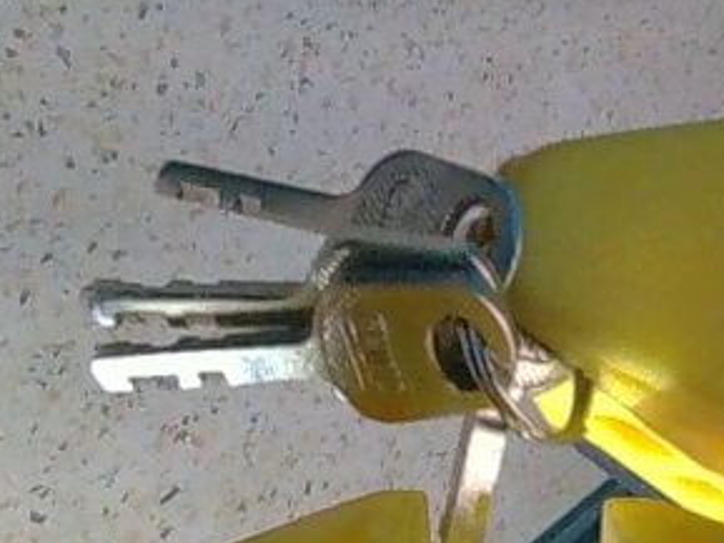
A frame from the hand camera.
Of the point at (467, 329) and the point at (219, 71), the one farther from the camera is the point at (219, 71).
The depth of the point at (474, 391) is 3 inches.
Of the point at (279, 11) and the point at (409, 344), the shallower in depth is the point at (409, 344).
In terms of distance to the camera, between the point at (702, 306) and the point at (214, 421) the larger belongs to the point at (214, 421).
The 3D distance between the point at (279, 11) and the point at (409, 344) comes to 7 inches.
